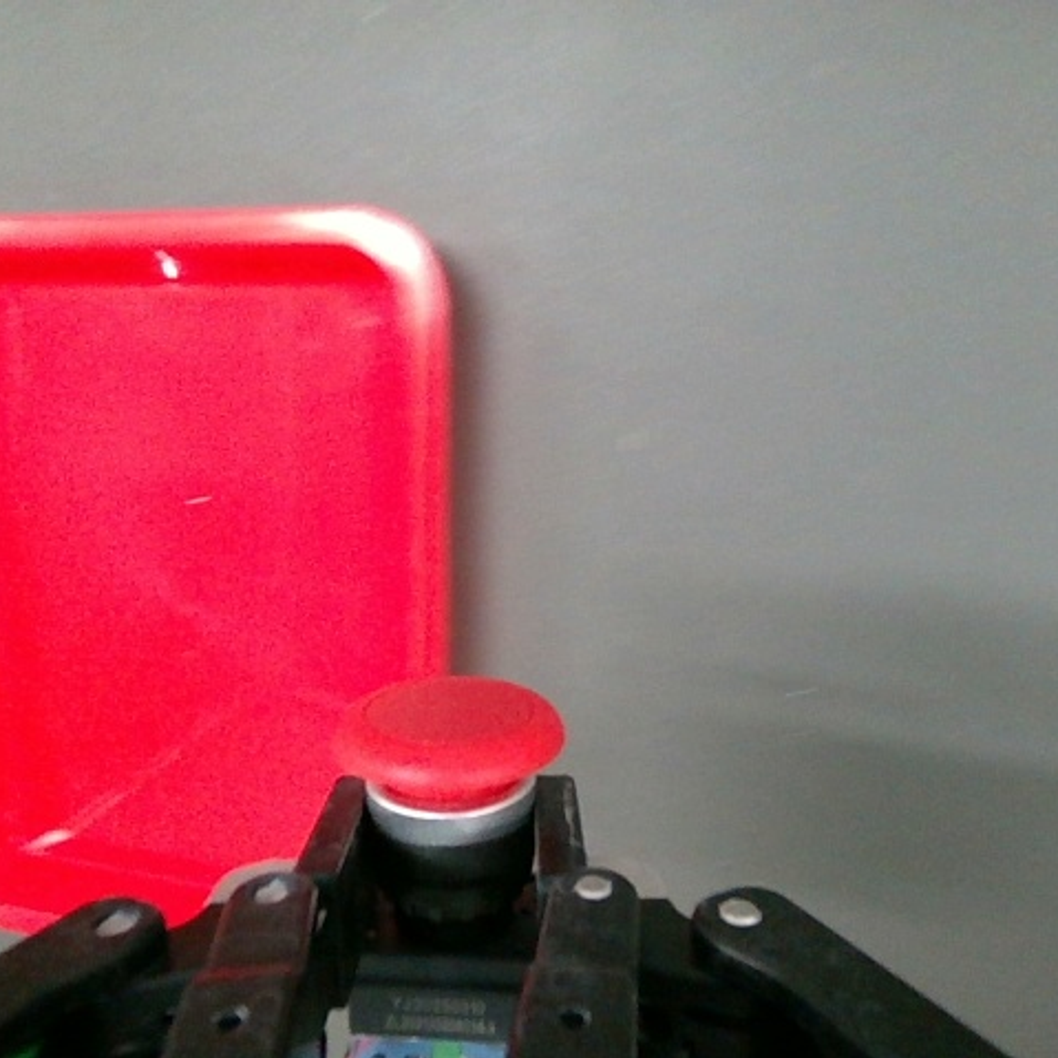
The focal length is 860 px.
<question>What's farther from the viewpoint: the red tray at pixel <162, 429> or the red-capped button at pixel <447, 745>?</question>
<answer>The red tray is further.</answer>
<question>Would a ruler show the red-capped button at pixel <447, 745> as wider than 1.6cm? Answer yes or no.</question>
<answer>yes</answer>
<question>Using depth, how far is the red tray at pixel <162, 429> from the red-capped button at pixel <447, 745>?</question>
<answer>I'd say 289mm.</answer>
